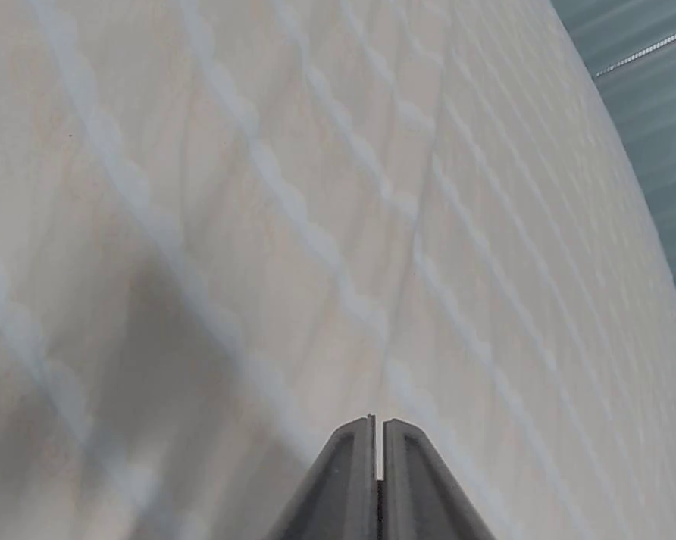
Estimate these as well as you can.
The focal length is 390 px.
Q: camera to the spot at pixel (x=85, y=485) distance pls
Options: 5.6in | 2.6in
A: 5.6in
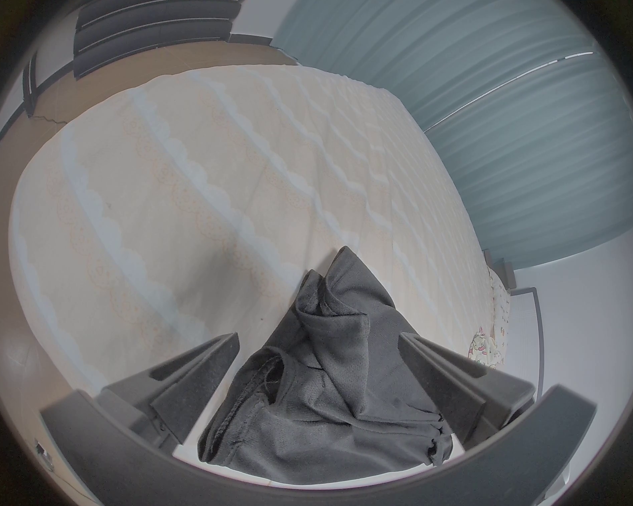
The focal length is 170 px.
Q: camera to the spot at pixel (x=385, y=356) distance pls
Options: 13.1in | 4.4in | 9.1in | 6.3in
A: 6.3in
